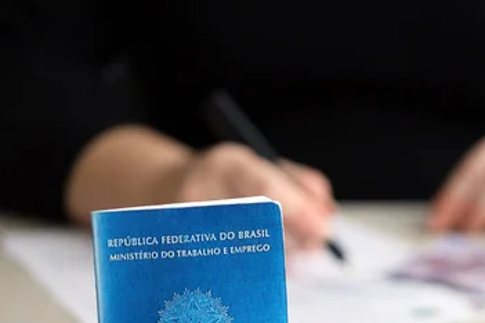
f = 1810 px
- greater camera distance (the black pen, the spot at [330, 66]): The spot at [330, 66].
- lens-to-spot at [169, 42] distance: 152 centimetres.
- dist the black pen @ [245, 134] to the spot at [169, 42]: 33 centimetres.
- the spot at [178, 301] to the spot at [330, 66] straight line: 70 centimetres.
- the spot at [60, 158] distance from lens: 134 centimetres.
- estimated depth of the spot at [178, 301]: 81 centimetres.
